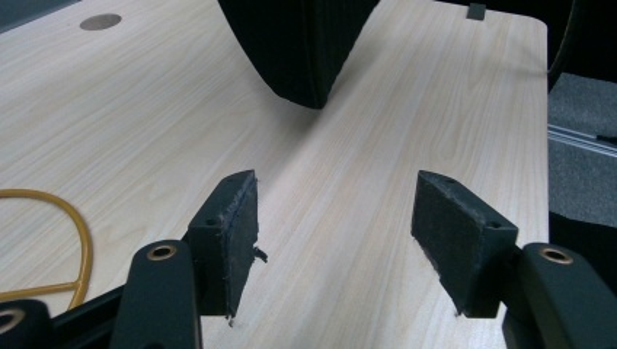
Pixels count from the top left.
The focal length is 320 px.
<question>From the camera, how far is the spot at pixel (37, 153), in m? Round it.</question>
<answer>0.25 m</answer>
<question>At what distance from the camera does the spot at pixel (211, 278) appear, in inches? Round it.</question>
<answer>3 in</answer>
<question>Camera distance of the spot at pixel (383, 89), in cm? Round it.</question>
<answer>30 cm</answer>
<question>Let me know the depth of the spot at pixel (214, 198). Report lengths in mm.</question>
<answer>84 mm</answer>
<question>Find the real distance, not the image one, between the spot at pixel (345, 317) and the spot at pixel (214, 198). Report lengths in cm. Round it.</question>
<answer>12 cm</answer>
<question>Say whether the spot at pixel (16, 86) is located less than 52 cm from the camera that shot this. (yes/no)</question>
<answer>Yes</answer>
